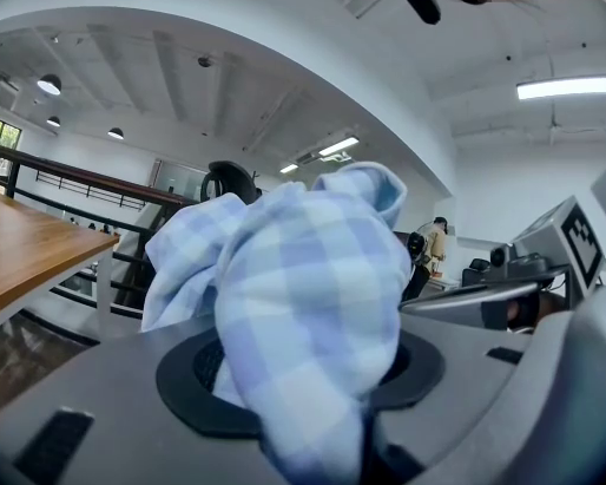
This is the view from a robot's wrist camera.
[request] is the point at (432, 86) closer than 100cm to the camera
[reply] no
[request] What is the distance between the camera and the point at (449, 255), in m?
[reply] 2.552m
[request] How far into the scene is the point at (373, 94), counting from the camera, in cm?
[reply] 126.4cm
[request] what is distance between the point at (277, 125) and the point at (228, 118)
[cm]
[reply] 145.7cm
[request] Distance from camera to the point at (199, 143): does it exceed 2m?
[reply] yes
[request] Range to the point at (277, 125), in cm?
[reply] 382.9cm
